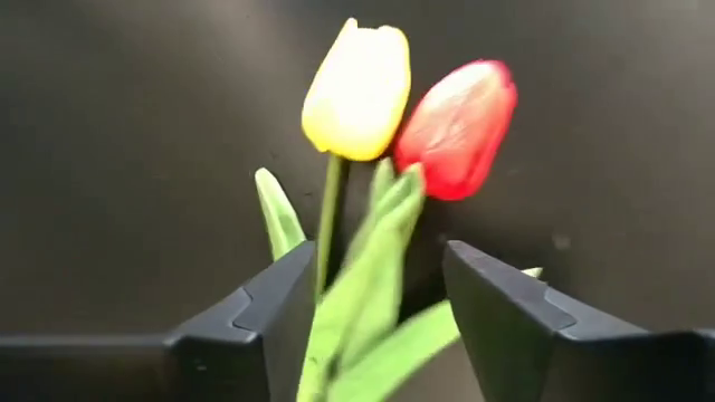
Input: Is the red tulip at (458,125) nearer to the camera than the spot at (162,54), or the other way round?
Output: The red tulip at (458,125) is closer.
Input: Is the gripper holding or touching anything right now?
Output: The jaws are open on either side of the green stems and leaves, and it isn't clear whether they touch them.
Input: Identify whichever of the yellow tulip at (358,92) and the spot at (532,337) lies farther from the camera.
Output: The yellow tulip at (358,92) is the farther one.
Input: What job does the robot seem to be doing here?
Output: It seems to be picking up or putting down a flower.
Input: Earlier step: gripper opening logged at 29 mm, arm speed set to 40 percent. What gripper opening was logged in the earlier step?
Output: 29 mm
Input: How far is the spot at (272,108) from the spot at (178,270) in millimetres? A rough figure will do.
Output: Roughly 79 mm in a straight line.
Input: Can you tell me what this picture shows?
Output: A yellow tulip and a red tulip with green leaves lie on a dark surface, with the two dark jaws of a gripper reaching in from the bottom of the view.
